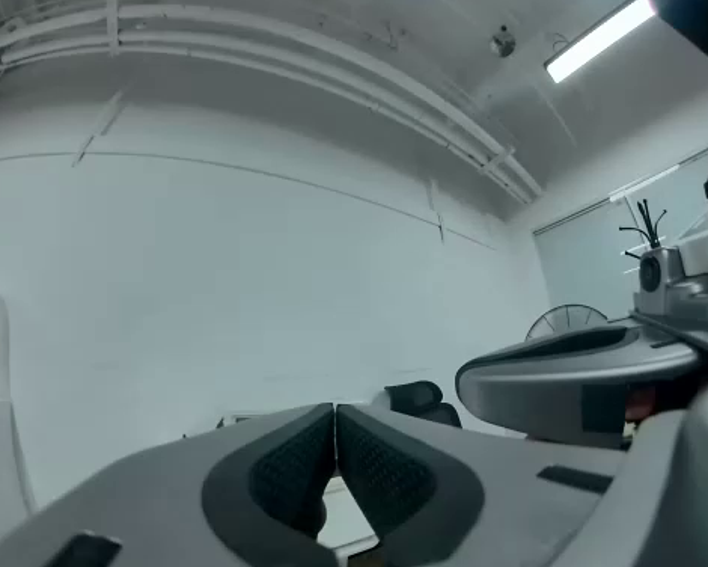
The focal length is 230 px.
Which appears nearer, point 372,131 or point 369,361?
point 369,361

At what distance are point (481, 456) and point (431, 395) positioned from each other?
129.4cm

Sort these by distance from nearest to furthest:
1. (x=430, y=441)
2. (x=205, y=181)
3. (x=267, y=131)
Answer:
1. (x=430, y=441)
2. (x=205, y=181)
3. (x=267, y=131)

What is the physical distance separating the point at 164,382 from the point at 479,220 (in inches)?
113.40

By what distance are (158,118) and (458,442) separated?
1851mm

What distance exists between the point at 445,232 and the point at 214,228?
1.710 m

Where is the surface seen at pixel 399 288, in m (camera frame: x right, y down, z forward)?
(0.289, 0.032, 1.422)

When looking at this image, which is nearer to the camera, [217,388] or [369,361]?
[217,388]

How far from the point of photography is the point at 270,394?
0.879 metres

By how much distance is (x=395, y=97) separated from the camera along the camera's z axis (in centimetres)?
138.5

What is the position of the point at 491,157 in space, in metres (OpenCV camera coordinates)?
(1.314, -1.191, 1.863)

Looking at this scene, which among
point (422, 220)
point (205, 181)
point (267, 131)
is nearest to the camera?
point (205, 181)

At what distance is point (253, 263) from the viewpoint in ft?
3.333

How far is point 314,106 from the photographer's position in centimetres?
160.4

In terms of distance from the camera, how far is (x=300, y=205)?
4.072 feet

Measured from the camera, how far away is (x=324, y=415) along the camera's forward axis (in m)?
0.095

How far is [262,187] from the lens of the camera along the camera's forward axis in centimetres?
115.8

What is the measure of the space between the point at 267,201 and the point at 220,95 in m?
1.016

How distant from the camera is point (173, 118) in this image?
39.06 inches

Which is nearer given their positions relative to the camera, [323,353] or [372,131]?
[323,353]

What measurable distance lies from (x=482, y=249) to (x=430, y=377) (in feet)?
4.828

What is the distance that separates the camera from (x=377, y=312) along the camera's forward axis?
1.283m

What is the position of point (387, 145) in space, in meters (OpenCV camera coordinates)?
(0.319, -1.240, 1.886)
